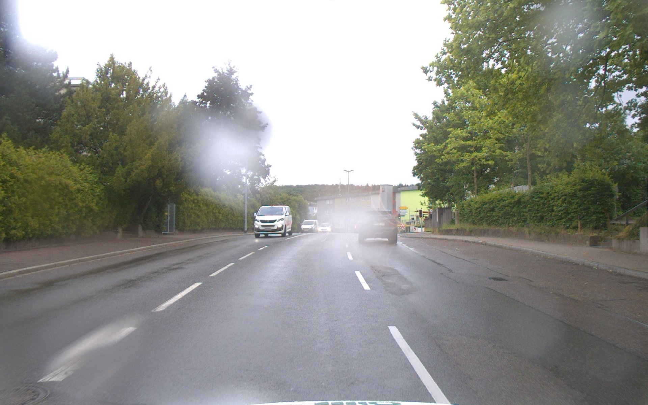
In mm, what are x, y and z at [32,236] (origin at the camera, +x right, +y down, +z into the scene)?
(-9995, 1180, 18331)

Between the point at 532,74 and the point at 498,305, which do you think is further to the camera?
the point at 532,74

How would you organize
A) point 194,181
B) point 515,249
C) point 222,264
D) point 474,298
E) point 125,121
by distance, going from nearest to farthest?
1. point 474,298
2. point 222,264
3. point 515,249
4. point 125,121
5. point 194,181

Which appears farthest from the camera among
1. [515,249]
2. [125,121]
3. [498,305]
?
[125,121]

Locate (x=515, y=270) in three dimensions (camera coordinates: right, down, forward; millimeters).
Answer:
(4705, 1728, 13796)

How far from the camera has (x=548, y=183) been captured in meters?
24.1

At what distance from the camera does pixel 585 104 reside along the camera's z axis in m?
18.4

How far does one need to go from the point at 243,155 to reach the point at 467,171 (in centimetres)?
2472

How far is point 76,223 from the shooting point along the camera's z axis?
2150cm

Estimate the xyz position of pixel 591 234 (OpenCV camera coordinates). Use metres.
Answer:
(9.33, 1.20, 19.36)

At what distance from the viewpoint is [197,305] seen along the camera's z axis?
26.9 ft

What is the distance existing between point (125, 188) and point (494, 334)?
2032 centimetres

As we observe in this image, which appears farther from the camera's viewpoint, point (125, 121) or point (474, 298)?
point (125, 121)

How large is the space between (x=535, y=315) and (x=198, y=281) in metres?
6.21

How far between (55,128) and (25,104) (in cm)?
429

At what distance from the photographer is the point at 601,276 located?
1253 cm

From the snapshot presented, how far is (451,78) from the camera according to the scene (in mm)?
16570

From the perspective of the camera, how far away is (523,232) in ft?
83.9

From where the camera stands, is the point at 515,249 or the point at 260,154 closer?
the point at 515,249

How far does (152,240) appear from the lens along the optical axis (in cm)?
2683

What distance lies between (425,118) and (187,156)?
74.2ft

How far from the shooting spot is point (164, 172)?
2537 cm

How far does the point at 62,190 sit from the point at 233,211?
27549 mm
